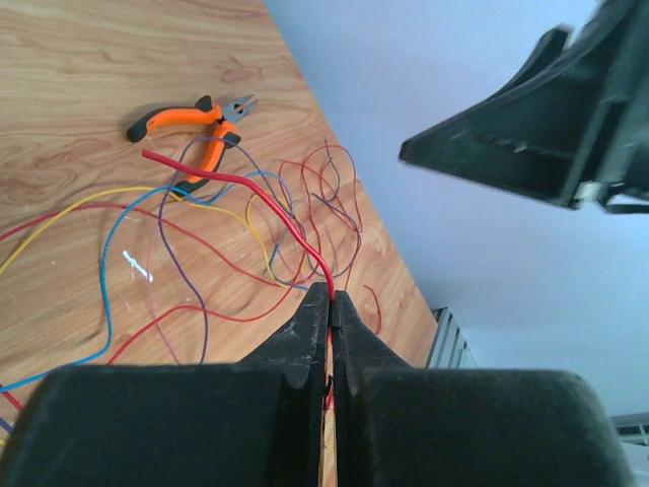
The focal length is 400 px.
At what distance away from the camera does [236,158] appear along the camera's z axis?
373 millimetres

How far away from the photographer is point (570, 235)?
569 mm

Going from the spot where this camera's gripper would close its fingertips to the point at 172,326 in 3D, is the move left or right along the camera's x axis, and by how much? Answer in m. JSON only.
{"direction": "left", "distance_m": 0.103}

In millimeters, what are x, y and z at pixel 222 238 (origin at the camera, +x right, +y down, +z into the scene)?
(-88, -7, 323)

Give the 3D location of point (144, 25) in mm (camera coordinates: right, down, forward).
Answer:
(-160, -190, 337)

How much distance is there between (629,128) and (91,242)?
292 mm

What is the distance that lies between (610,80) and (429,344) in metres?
0.448

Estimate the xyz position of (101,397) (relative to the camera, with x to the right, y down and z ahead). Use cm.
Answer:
(-1.9, 1.3, 3.3)

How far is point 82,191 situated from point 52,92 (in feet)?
0.223

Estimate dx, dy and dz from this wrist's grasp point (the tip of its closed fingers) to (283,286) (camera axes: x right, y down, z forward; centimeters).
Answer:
(-4.2, 1.7, 21.3)

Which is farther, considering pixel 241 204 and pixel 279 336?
pixel 241 204

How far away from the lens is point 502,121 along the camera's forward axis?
0.628 ft

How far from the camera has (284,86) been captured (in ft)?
1.629

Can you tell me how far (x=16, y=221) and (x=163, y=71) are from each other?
0.188m

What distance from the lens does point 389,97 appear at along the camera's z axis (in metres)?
0.590

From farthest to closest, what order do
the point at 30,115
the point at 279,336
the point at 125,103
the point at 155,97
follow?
the point at 155,97, the point at 125,103, the point at 30,115, the point at 279,336

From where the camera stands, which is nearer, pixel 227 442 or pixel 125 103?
pixel 227 442

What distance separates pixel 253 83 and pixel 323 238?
19.1 centimetres

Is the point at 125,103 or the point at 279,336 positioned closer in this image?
the point at 279,336

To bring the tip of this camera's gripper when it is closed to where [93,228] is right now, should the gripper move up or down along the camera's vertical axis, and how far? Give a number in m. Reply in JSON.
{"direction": "up", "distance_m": 0.030}

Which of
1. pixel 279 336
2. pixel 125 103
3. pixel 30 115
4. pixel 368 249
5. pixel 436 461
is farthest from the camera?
pixel 368 249

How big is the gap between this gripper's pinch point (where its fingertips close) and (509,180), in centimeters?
11.4

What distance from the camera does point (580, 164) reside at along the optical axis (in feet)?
0.612

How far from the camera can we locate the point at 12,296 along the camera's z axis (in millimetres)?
196

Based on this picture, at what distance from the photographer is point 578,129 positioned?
0.611 ft

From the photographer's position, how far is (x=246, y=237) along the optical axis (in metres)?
0.347

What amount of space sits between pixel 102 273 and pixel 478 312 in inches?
23.39
